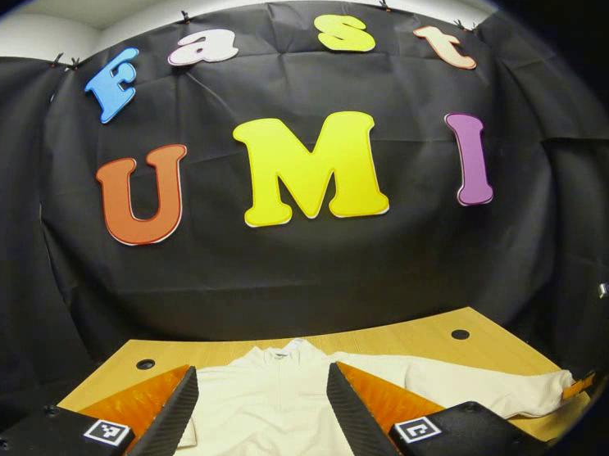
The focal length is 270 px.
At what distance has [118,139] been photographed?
611 millimetres

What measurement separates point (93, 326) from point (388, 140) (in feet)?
3.709

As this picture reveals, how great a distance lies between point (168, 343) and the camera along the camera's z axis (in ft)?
2.000

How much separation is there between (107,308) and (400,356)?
867 mm

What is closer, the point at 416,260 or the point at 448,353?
the point at 448,353

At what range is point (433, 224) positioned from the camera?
601 millimetres

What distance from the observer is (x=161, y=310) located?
63.0 centimetres

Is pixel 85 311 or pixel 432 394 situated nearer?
pixel 432 394

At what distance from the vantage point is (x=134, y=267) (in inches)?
24.44

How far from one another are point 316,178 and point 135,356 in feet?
2.329

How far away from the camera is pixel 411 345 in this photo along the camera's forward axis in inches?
21.08

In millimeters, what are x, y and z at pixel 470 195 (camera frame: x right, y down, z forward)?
(436, -110, 583)

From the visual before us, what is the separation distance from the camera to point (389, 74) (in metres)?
0.586

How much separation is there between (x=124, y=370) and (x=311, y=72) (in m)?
1.001

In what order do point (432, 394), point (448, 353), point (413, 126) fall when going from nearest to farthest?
point (432, 394), point (448, 353), point (413, 126)

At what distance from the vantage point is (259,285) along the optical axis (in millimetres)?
622

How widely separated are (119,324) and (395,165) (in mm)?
979

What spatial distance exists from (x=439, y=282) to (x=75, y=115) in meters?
1.307

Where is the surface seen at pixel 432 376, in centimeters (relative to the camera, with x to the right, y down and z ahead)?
(26.7, 31.3, 39.3)

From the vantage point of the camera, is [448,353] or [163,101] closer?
[448,353]

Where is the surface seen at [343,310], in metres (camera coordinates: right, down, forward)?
(0.105, 0.239, 0.644)

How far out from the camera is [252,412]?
13.05 inches

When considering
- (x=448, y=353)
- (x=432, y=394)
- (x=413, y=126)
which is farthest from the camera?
(x=413, y=126)
